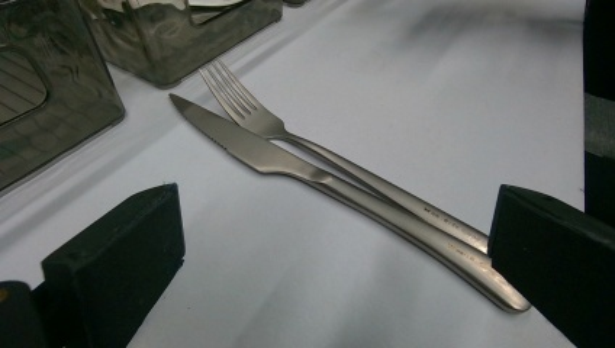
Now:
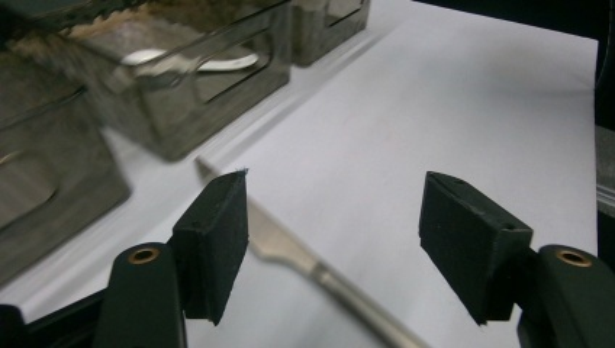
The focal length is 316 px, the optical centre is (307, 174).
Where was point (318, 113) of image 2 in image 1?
[311, 47]
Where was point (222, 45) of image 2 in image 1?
out of view
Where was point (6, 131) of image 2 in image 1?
out of view
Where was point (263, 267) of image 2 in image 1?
[261, 180]
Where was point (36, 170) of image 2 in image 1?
[29, 70]
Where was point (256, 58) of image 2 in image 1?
out of view
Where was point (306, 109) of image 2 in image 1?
[299, 43]
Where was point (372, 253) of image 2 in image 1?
[367, 165]
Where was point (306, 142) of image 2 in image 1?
[300, 72]
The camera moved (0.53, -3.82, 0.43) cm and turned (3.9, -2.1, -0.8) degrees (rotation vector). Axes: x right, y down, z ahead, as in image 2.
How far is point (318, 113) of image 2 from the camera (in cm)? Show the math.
Match in image 1: (311, 47)
Lens distortion: small
Without the rotation = (311, 47) rotated by (-3.9, 2.1, 0.8) degrees = (324, 71)
Parallax in y = 71 - 113 = -42 px
Pixels from centre = 71 - 174 = -103 px
Depth = (focal length × move down - pixels from centre × move ahead) / parallax = (316 × (-3.82) - (-103) × 0.43) / (-42) = (-1207.12 - (-44.29)) / (-42) = -1162.83 / (-42) = 27.7 cm
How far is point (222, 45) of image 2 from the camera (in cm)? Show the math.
Match in image 1: out of view, so can't triangulate
Depth by eye ≈ 21.3 cm
